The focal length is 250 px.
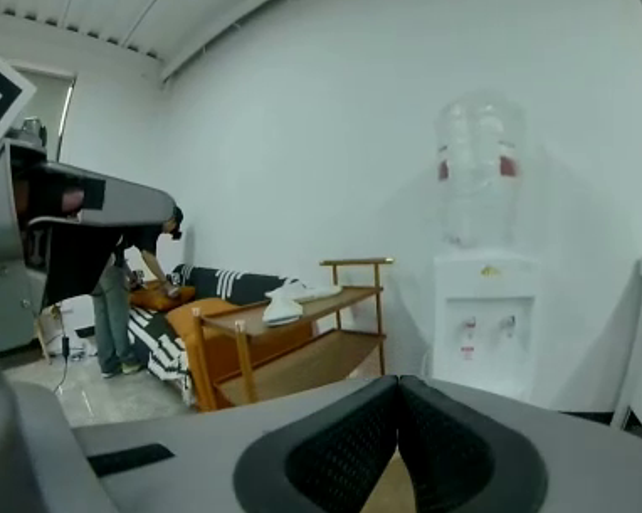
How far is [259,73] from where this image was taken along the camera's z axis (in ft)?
5.382

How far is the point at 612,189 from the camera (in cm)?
52.5

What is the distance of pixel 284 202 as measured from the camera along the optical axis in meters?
1.514

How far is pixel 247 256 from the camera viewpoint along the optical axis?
5.768 ft

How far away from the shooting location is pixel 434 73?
0.923 meters

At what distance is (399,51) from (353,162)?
0.614 m

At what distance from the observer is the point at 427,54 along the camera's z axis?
3.052 ft

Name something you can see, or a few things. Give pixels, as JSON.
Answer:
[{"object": "water dispenser", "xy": [481, 269]}]

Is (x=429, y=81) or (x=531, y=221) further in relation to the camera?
(x=429, y=81)

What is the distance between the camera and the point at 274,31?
5.111 feet

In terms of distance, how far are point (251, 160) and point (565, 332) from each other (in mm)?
1974

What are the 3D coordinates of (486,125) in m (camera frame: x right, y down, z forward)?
(0.431, -0.369, 0.549)

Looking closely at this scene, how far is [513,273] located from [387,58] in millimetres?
1195

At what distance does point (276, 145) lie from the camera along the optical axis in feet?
5.047

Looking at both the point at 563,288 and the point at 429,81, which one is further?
the point at 429,81

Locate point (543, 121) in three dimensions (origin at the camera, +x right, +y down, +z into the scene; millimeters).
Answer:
(823, -542, 666)

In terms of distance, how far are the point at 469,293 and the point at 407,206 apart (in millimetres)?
597

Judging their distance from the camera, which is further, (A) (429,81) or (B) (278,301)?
(A) (429,81)
